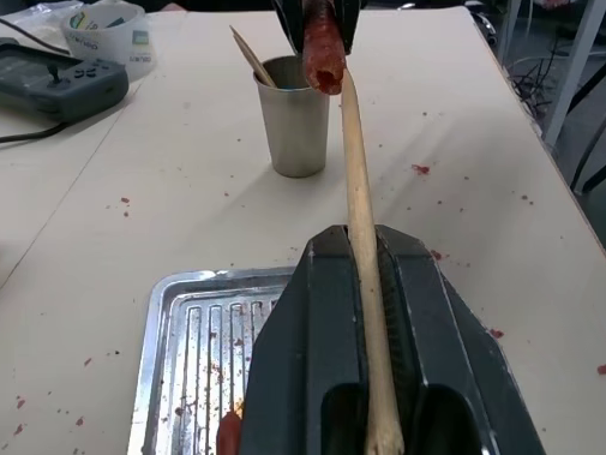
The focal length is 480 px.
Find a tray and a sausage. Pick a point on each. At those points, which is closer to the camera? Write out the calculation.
Tray: at (207, 317), depth ≈ 27.8 cm
Sausage: at (323, 45), depth ≈ 15.0 cm
Compare the depths: 15.0 < 27.8
Closer to the camera: sausage
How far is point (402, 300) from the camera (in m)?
0.069
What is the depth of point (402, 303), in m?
0.069
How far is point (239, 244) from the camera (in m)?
0.333
